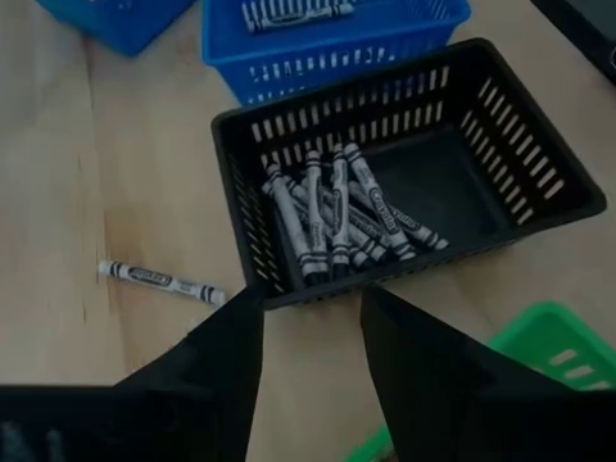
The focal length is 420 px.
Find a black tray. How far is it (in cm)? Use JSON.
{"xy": [533, 153], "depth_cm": 20.2}
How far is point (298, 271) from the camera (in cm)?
23.3
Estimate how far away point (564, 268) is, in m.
0.21
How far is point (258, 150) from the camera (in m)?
0.24
